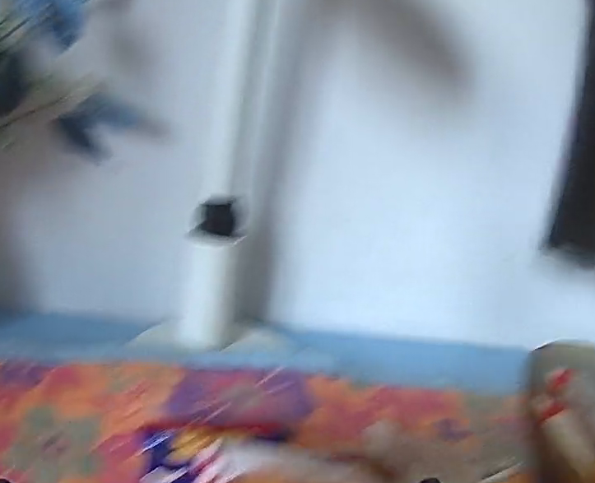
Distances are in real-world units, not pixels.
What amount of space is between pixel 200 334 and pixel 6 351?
16.4 cm

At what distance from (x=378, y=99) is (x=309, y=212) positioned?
12.9 cm

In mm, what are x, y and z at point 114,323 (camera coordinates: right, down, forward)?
(-177, 77, 466)

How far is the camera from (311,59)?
0.444m

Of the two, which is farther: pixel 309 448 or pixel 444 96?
pixel 444 96

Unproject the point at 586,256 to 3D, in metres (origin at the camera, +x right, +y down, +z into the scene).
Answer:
(0.285, 0.000, 0.444)

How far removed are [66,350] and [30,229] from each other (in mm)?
146

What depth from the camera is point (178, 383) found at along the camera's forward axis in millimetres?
345

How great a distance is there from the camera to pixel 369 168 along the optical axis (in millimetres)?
489

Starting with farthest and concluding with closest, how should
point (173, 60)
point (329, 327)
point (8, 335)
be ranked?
point (329, 327)
point (173, 60)
point (8, 335)

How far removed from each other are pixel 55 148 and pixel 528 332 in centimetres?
57.3

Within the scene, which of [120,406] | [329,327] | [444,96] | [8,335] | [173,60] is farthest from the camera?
[329,327]

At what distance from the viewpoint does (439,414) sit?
397 millimetres

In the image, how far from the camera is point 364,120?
472 mm

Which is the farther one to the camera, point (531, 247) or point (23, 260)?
point (531, 247)

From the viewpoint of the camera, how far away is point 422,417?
0.389 m

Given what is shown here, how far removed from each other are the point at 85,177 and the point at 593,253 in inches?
19.22

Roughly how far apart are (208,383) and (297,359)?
0.081m

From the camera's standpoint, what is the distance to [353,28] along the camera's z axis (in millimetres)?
441

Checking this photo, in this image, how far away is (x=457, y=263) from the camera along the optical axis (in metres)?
0.542

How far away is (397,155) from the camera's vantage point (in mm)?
489

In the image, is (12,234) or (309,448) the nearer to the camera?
(309,448)

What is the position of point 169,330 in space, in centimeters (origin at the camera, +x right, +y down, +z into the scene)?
(-11.2, 7.7, 43.2)
